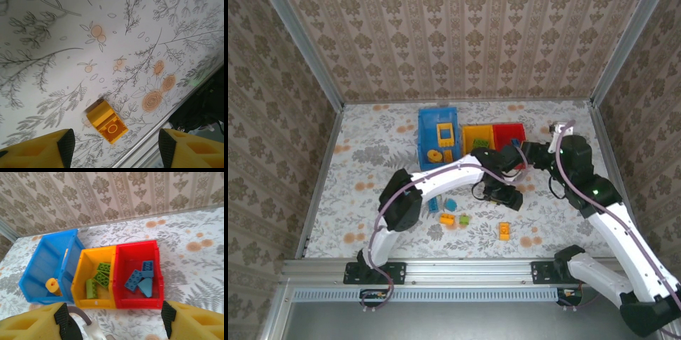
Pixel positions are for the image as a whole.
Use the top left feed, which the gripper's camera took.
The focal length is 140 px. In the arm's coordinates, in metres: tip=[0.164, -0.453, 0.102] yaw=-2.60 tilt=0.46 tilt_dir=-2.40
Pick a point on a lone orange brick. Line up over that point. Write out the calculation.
Lone orange brick: at (106, 121)
Spot straight below the gripper: (84, 90)
Error right in the image ≈ 0.019 m
Error up in the image ≈ -0.038 m
Image right, in the arm's axes = (cos(yaw), sin(yaw)) = (cos(-2.60), sin(-2.60)) = (-0.857, -0.516)
Image up, in the arm's axes = (-sin(yaw), cos(yaw)) = (0.516, -0.857)
Move = error right · image right + error up · image up = 0.019 · (-0.857, -0.516) + (-0.038) · (0.516, -0.857) = (-0.036, 0.023) m
New position = tip + move = (0.164, -0.453) + (-0.036, 0.023) = (0.128, -0.430) m
Length of the move = √((-0.036)² + 0.023²) = 0.043 m
Lined up before the move (within 0.02 m)? 0.043 ≥ 0.02, so no
